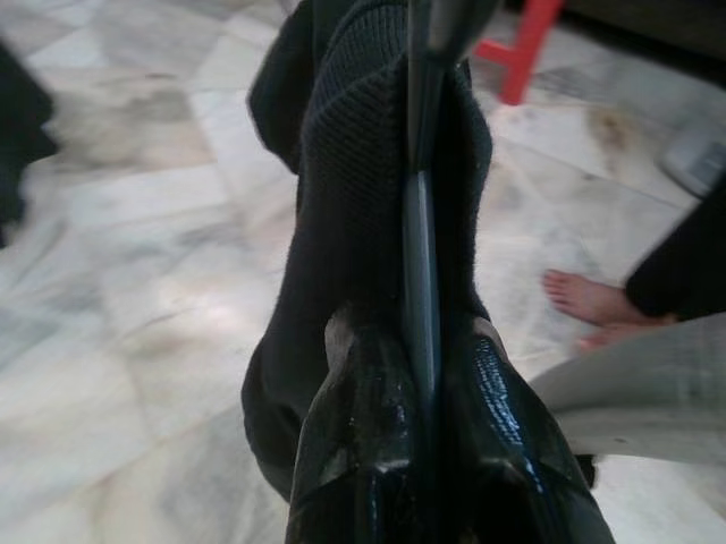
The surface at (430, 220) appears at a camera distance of 8.1 centimetres.
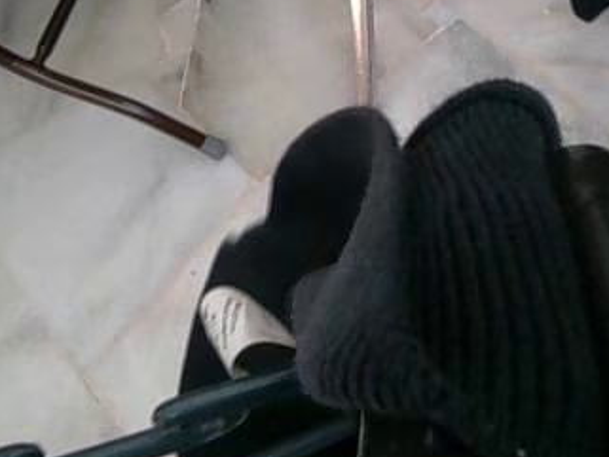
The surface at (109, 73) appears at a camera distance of 101.1 centimetres.
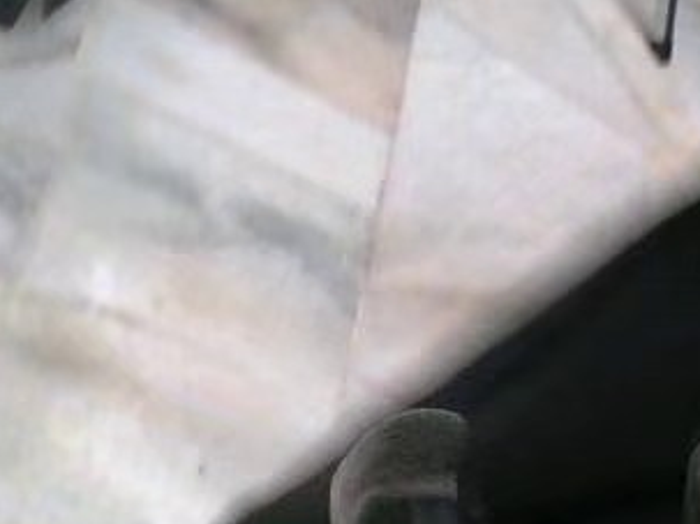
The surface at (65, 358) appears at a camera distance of 75.6 centimetres.
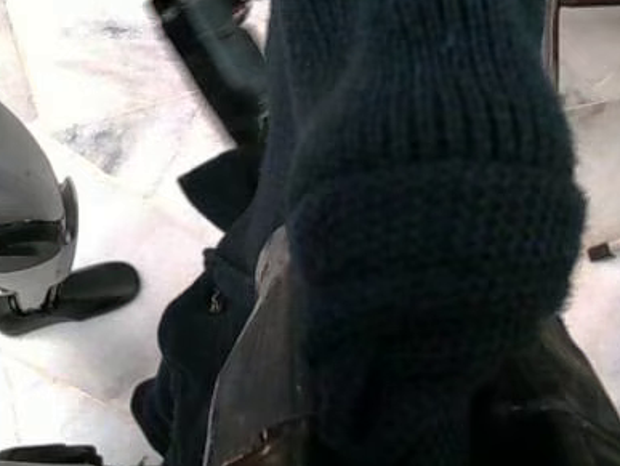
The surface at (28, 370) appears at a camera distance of 80.3 centimetres.
